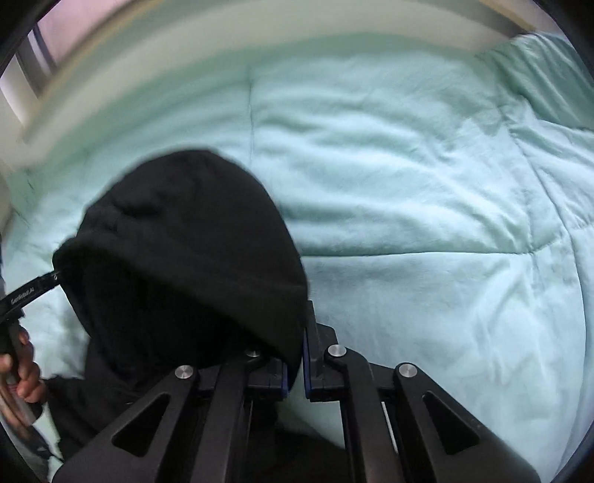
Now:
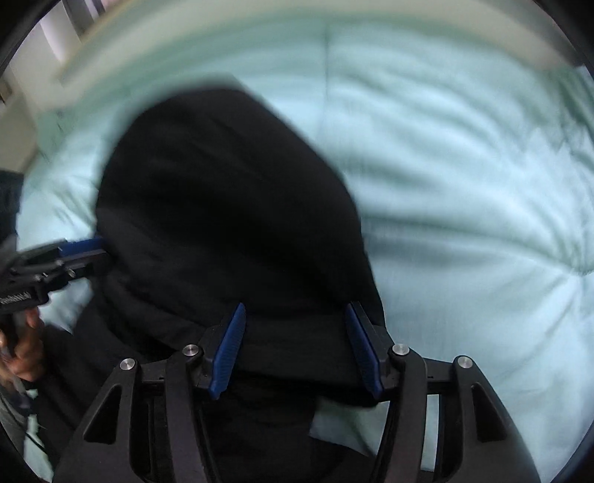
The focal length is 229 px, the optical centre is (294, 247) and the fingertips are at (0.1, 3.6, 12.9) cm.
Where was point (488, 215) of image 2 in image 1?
[409, 227]
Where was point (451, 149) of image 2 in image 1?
[367, 171]
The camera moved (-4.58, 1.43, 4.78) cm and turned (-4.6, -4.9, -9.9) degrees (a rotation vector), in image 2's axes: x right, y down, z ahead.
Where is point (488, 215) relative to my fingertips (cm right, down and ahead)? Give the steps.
Same point in image 1: (409, 227)
Lens distortion: too large to triangulate
Estimated depth ≈ 15.9 cm
Right of the camera ≈ 18.6 cm
Down from the camera ≈ -3.1 cm
Offset = (right, down, depth) - fingertips = (18.6, -3.1, 15.9) - (0.1, 3.6, 12.9) = (18.5, -6.7, 3.0) cm
Between the fingers? no
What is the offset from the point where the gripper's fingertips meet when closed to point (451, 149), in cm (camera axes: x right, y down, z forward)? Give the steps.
Same point in image 1: (367, 171)
Lens distortion: too large to triangulate
Estimated depth ≈ 18.6 cm
Right of the camera ≈ 17.0 cm
Down from the camera ≈ -10.6 cm
Offset = (right, down, depth) - fingertips = (17.0, -10.6, 18.6) - (0.1, 3.6, 12.9) = (16.9, -14.2, 5.7) cm
Between the fingers? no
